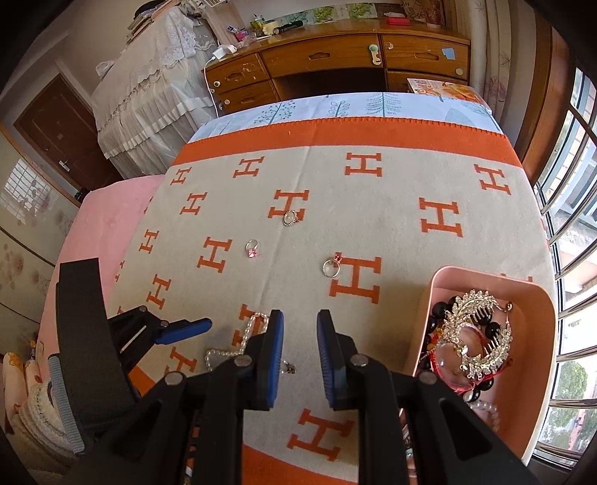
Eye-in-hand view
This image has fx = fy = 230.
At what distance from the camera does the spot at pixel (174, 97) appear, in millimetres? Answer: 847 mm, roughly.
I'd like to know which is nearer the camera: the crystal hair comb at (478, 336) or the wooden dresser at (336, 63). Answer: Closer: the crystal hair comb
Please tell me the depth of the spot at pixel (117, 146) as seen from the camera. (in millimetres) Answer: Roughly 1299 mm from the viewpoint.
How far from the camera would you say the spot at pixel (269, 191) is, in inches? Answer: Maybe 11.3 in.
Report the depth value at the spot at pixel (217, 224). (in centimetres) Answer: About 29.2 cm from the camera.
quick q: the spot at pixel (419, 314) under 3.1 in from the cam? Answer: no
